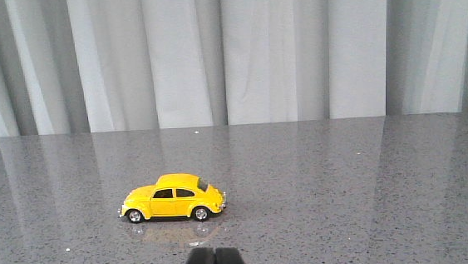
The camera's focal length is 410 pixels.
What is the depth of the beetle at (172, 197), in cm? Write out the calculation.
Physical span ~ 10.2 cm
Edges: (125, 198), (224, 196)
Span in pixels = sqrt((224 - 125)**2 + (198 - 196)**2) = 99 px
Distance = focal length * physical span / span in pixels = 410 * 10.2 / 99 = 42.2 cm
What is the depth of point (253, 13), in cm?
68.7
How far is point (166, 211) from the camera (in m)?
0.415
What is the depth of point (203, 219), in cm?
41.6
